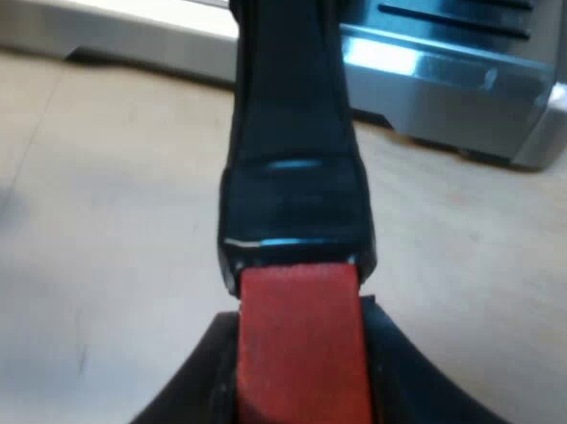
> Could you estimate how far the espresso machine at pixel <450, 71> is from the camera? Answer in cm.
26.2 cm
> Estimate the camera's range to the surface at <349, 168>. Answer in cm.
10.6 cm
> What's the camera's distance to the surface at <165, 187>? Answer in cm.
29.9 cm
> Check whether the surface at <98, 32> lies at a greater depth than the surface at <262, 132>. Yes or no?
Yes
> Say the depth of the metal holder at pixel <291, 167>. Answer in cm.
10.6 cm
